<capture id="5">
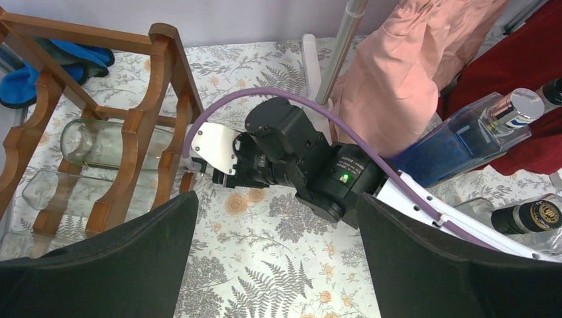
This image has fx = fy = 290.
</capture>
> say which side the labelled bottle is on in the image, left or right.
right
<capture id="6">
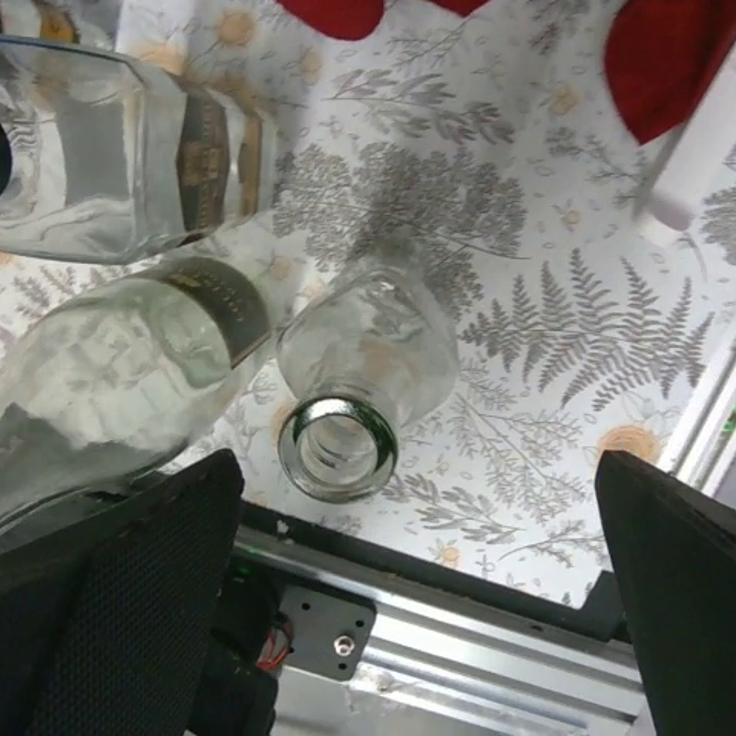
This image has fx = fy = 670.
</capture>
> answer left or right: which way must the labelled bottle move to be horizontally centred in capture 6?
right
